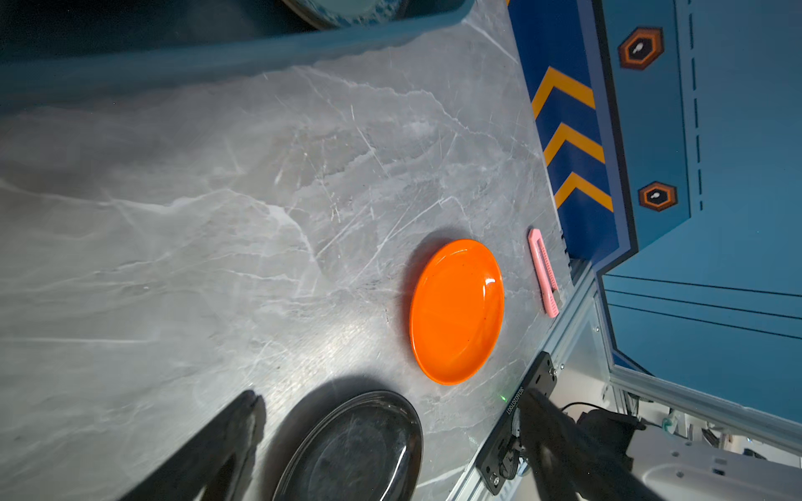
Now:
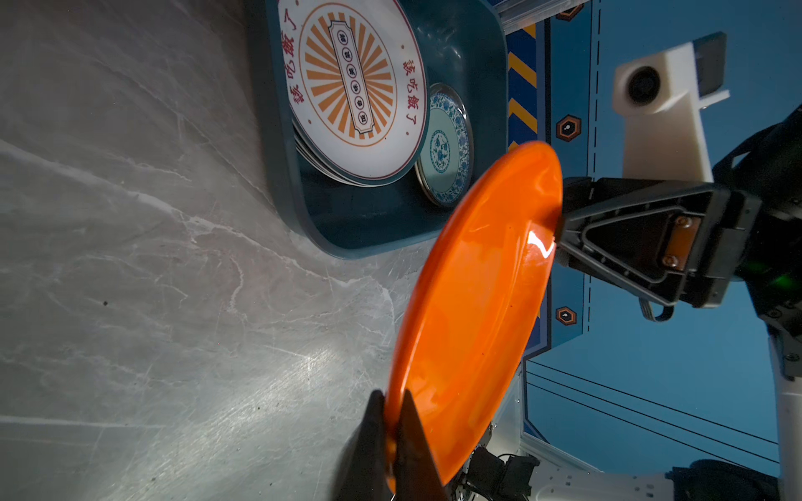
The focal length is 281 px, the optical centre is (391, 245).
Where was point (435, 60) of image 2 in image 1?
out of view
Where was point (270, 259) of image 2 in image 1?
out of view
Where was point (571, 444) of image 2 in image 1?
[689, 375]
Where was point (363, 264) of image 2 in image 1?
[202, 170]
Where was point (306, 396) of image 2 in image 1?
[140, 399]
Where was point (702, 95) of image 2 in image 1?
moved
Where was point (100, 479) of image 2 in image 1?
out of view
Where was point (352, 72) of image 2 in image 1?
out of view
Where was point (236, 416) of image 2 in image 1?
out of view
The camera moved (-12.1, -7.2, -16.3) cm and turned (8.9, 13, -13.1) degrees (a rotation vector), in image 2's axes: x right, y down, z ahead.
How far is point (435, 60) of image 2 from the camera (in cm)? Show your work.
Match in image 1: out of view, so can't triangulate
Estimated depth ≈ 38.3 cm
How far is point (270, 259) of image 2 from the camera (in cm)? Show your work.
Match in image 1: out of view, so can't triangulate
Estimated depth ≈ 24.6 cm
